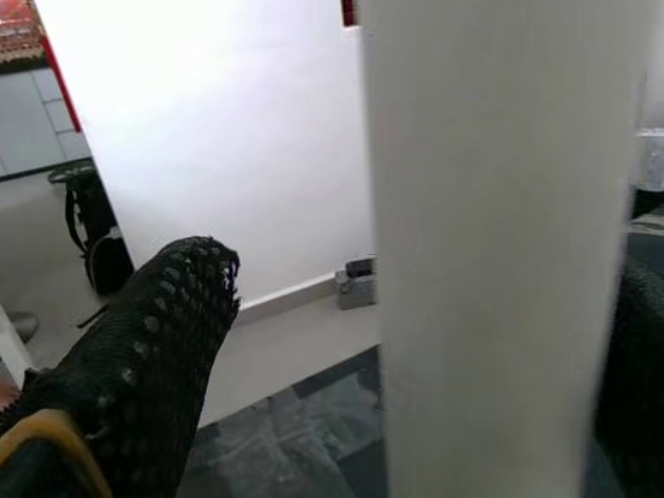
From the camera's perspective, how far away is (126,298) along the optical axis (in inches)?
2.93

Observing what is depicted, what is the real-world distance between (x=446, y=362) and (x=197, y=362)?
0.130 ft

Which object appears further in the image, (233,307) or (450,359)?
(233,307)

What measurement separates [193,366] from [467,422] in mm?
42

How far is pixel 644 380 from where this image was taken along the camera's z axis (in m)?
0.065

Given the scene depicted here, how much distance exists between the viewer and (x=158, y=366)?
6.8cm

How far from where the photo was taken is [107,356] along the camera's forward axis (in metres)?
0.063

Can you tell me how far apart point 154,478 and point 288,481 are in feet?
0.799

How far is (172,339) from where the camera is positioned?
0.239ft

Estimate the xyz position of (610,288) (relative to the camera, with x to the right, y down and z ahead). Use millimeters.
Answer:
(36, 5, 61)

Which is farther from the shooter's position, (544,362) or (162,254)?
(162,254)

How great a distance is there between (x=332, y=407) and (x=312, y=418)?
0.61 inches

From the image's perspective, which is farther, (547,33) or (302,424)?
(302,424)

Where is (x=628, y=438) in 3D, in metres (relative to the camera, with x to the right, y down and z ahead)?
(0.042, 0.027, 0.069)

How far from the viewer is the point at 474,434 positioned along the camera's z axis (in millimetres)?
67

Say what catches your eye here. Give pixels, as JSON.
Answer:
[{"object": "leg", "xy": [503, 237]}]

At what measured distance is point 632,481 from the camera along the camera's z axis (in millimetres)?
69

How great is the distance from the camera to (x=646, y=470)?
6.6 centimetres
